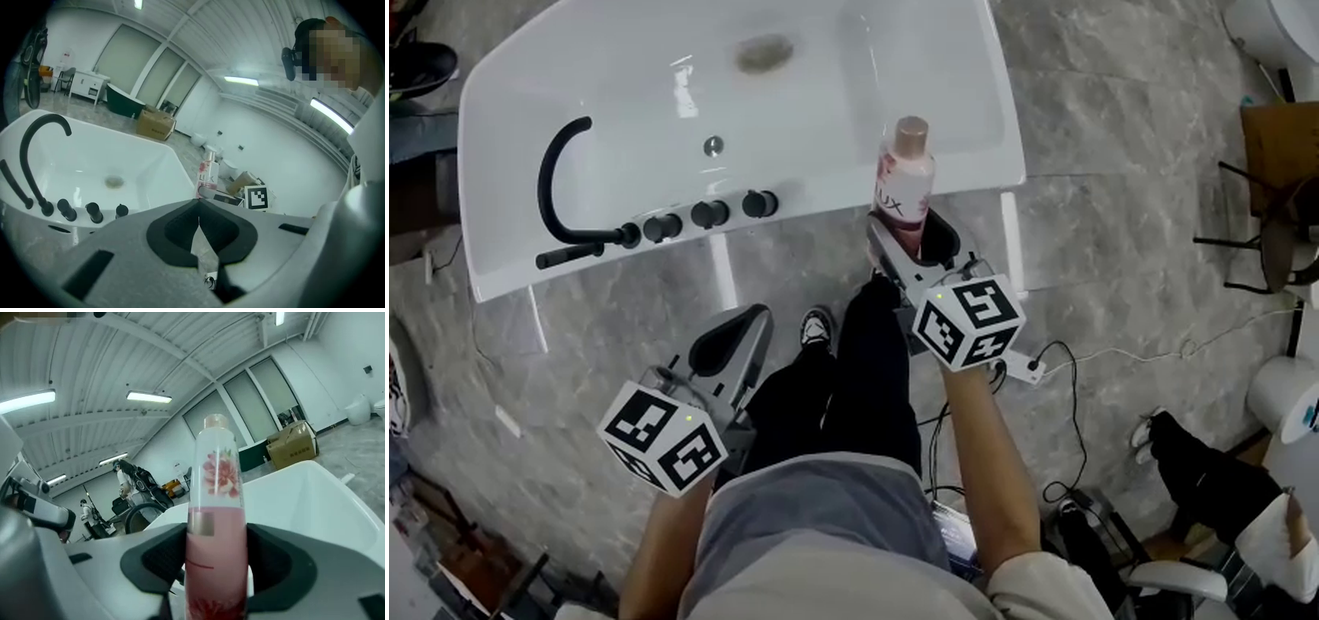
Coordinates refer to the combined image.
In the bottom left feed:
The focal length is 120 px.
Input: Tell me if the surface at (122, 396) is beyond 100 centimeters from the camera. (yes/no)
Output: Yes.
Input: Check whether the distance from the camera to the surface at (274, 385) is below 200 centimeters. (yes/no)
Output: No.
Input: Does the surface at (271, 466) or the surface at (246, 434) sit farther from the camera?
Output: The surface at (246, 434).
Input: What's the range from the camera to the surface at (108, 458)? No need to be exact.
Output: 417 centimeters.
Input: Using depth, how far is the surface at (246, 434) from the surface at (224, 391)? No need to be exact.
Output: 149 centimeters.
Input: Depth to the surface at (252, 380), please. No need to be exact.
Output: 272 centimeters.
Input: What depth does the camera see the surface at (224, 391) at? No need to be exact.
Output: 317 centimeters.
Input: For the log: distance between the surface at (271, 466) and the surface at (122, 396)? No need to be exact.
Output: 366 centimeters.
